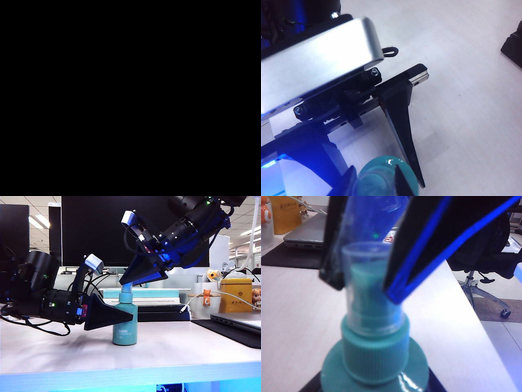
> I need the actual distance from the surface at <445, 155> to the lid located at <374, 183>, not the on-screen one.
The distance is about 12.8 cm.
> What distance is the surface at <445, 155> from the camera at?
Maybe 20.4 cm.
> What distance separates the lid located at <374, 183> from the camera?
I'd say 9.7 cm.
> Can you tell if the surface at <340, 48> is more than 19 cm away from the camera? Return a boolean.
False
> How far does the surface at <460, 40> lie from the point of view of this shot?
I'd estimate 27.1 cm.
